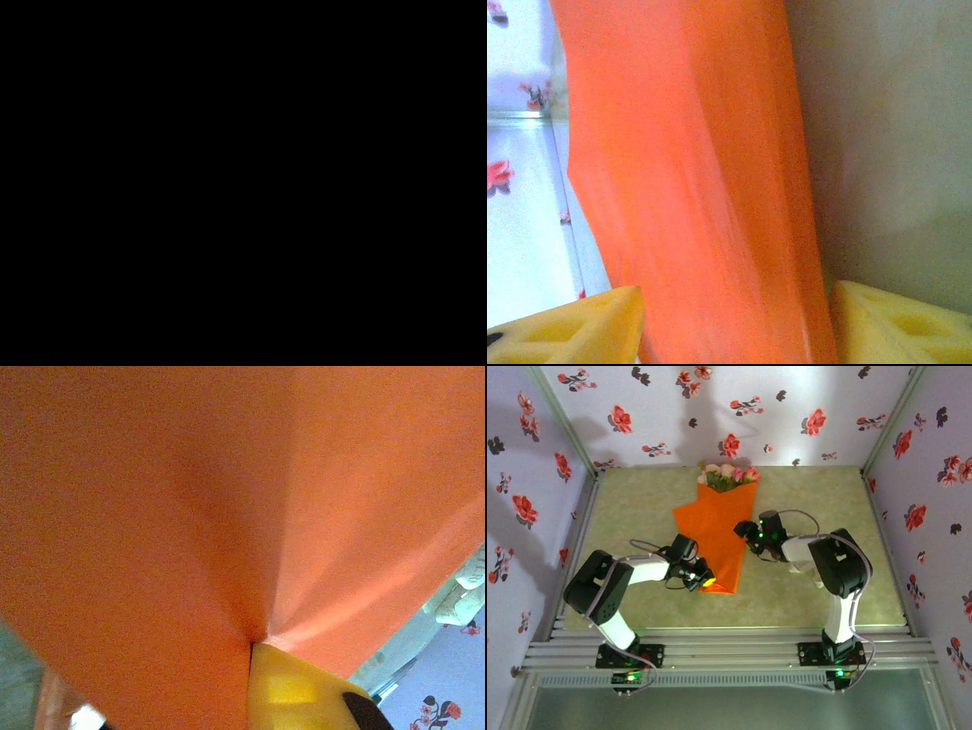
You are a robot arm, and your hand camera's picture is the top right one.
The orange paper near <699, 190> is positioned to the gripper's left.
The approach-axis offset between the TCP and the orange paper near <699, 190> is 0.063 m.
